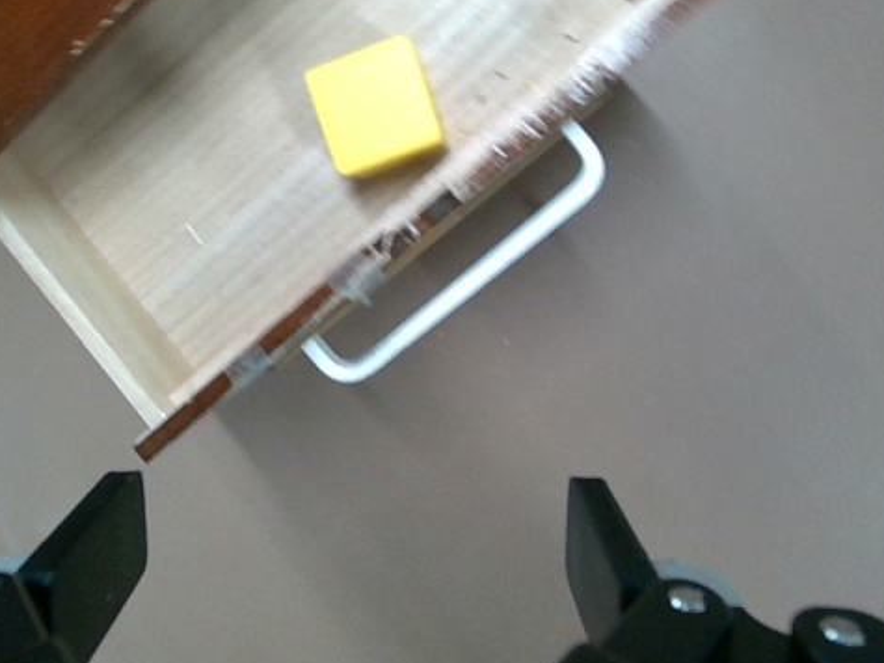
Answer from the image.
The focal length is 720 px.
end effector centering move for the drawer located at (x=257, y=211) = left 0.067 m, up 0.045 m
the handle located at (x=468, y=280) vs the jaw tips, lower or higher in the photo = higher
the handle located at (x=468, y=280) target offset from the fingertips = right 0.039 m, up 0.018 m, forward 0.172 m
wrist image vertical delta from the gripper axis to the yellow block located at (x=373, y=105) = up 0.097 m
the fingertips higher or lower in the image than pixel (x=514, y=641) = higher
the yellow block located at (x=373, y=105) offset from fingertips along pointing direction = 0.165 m
